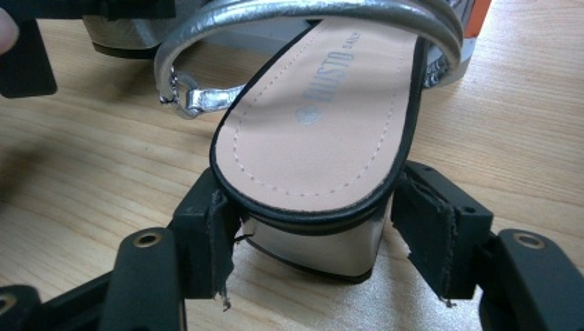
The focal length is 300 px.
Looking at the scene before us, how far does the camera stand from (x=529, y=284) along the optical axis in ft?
0.16

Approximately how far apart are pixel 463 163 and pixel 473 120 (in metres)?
0.03

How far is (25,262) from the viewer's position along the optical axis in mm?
125

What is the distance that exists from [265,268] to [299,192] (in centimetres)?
5.6

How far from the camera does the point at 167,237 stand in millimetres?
62

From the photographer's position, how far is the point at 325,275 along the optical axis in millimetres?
106

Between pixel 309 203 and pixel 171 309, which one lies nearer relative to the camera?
pixel 171 309

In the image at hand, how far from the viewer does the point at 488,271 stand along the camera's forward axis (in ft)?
0.20

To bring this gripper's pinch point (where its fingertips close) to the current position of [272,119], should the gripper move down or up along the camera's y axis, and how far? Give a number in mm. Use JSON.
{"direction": "up", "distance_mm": 19}

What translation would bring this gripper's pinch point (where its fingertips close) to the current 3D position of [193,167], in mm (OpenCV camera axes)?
(-56, -5, 31)

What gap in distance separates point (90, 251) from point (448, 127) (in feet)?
0.55

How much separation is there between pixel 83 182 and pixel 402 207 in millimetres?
147

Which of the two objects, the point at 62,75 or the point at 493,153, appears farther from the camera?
the point at 62,75

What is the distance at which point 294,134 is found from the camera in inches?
3.09

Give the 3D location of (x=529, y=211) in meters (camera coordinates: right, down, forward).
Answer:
(0.090, 0.018, 0.113)

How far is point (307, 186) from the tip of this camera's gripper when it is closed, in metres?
0.04

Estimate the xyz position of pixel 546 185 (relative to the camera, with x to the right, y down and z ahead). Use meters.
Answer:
(0.101, 0.008, 0.118)

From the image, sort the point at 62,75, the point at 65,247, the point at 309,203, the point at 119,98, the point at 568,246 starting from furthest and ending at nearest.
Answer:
the point at 62,75, the point at 119,98, the point at 65,247, the point at 568,246, the point at 309,203

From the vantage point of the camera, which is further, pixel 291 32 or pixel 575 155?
pixel 291 32

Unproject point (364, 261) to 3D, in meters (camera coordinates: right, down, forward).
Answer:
(0.023, 0.030, 0.093)

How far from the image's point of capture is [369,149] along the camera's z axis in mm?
72

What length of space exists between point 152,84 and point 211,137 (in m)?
0.07

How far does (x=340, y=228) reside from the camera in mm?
66

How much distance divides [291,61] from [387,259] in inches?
3.05

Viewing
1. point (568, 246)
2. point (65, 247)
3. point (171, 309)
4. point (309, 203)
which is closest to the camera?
point (171, 309)

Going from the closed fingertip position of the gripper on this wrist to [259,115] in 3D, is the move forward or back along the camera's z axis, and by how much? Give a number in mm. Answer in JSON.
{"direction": "back", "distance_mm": 28}

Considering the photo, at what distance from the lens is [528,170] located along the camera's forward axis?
0.12 metres
